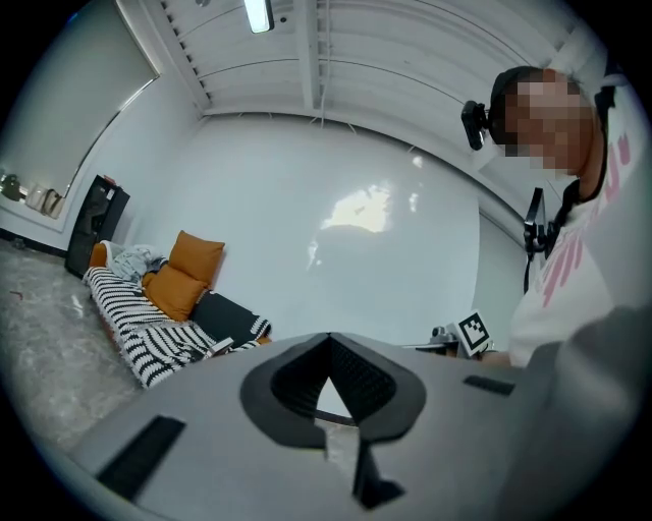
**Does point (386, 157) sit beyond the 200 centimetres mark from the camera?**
no

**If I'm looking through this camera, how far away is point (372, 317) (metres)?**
1.049 metres

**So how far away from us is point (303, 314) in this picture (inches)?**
41.2 inches

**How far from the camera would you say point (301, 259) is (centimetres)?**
112.8 centimetres

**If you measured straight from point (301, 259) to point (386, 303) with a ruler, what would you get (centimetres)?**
71.5 centimetres

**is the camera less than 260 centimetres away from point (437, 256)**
yes

